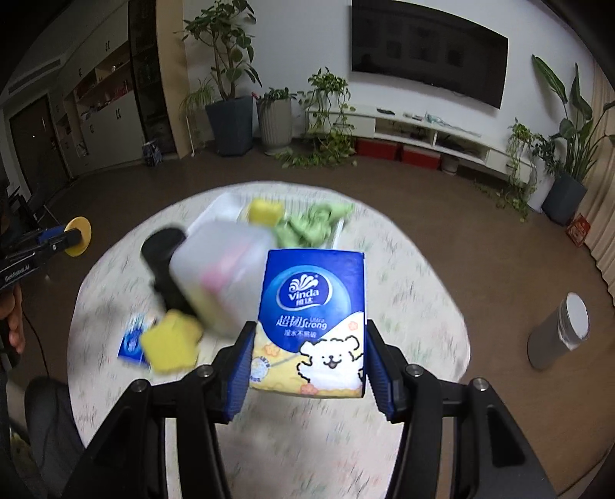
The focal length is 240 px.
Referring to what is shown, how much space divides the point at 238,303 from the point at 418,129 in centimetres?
211.9

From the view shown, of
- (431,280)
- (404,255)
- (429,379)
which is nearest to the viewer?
(429,379)

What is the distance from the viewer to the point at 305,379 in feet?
0.299

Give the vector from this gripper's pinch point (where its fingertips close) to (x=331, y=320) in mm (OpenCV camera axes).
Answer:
(9, -12, -27)

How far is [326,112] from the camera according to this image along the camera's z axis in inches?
57.60

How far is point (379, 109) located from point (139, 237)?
6.209ft

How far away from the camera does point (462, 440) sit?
0.160 ft

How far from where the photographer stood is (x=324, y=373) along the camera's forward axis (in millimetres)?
92

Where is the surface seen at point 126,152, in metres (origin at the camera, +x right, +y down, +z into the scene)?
(-2.341, -1.466, 2.097)

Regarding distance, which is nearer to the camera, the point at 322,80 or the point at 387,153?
the point at 322,80

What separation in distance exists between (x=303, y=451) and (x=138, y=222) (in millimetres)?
1731

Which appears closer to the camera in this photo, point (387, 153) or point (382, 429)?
point (382, 429)

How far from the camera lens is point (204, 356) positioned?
272 millimetres

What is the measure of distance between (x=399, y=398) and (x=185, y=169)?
7.589ft

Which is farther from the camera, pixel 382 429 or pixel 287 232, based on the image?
pixel 287 232

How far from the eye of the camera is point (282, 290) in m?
0.111

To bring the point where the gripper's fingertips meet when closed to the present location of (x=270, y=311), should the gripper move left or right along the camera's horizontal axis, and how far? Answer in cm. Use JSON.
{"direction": "left", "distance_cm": 1.9}

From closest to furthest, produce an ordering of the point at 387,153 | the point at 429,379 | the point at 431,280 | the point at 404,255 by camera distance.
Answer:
the point at 429,379 < the point at 431,280 < the point at 404,255 < the point at 387,153

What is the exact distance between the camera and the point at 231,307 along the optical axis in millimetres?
217

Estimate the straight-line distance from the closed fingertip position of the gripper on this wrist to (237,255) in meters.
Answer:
0.125

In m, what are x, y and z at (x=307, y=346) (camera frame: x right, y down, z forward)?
(0.000, 0.034, 0.097)

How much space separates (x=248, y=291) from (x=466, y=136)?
197.7cm

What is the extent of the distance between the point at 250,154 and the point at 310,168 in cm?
64.5

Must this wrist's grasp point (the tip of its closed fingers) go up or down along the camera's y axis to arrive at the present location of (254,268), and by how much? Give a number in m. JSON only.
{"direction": "up", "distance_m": 0.035}

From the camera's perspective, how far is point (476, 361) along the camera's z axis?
68.4 cm

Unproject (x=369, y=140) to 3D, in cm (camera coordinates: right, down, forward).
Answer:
(50.7, -103.6, 168.9)

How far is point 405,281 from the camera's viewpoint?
0.350 meters
